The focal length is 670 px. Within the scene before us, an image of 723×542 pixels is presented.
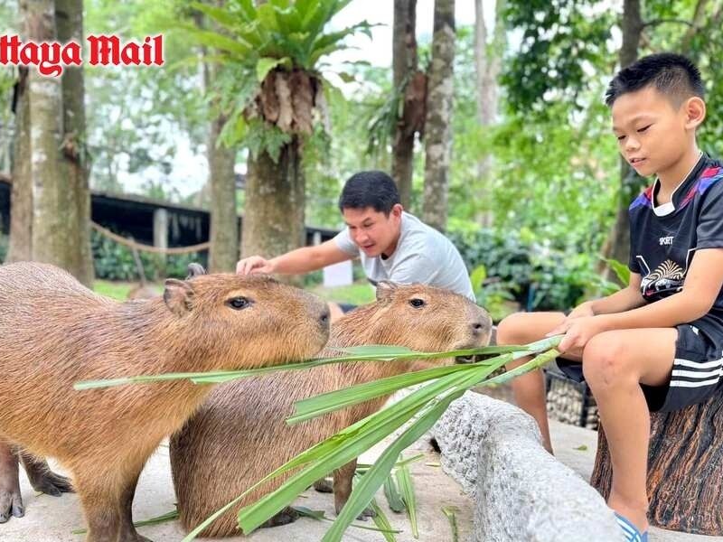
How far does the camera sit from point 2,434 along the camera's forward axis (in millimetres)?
2156

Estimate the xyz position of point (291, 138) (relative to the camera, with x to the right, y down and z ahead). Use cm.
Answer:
(-53, -100, 510)

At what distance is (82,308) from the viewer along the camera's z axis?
85.6 inches

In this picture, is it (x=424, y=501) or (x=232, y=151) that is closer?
(x=424, y=501)

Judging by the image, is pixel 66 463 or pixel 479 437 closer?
pixel 66 463

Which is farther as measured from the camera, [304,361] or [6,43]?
[6,43]

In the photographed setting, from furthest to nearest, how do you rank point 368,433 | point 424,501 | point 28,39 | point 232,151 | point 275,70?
point 232,151 → point 28,39 → point 275,70 → point 424,501 → point 368,433

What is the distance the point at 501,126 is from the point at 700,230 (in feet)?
25.8

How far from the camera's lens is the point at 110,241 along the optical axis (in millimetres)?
14458

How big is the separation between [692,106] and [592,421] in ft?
9.45

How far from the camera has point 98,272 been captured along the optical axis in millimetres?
14377

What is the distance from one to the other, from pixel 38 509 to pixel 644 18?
910 centimetres

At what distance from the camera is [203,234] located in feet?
47.9

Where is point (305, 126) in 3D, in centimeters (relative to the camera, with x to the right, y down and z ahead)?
(-42, -108, 503)

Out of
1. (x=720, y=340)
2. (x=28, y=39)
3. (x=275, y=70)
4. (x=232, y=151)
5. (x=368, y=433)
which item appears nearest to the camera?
(x=368, y=433)

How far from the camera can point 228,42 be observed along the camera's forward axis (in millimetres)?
4997

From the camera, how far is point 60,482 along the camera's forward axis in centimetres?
255

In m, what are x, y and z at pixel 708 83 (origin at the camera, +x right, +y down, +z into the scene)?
(3.57, -1.94, 7.13)

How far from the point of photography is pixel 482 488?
7.00 feet

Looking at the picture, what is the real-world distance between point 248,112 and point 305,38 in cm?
68

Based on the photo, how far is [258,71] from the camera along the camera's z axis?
15.2 feet

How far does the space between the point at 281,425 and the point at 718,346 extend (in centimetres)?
141

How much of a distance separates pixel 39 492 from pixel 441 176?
4096 mm
